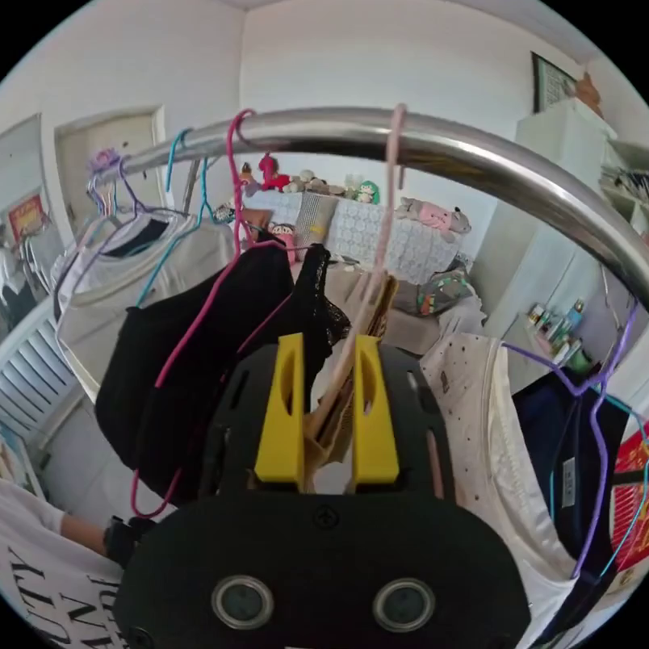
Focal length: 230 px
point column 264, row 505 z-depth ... 1.7 inches
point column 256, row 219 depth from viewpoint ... 65.8 inches
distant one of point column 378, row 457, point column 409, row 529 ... point column 378, row 457
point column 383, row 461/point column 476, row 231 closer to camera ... point column 383, row 461
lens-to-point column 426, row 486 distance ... 2.0 inches
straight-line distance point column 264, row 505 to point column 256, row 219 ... 75.8 inches
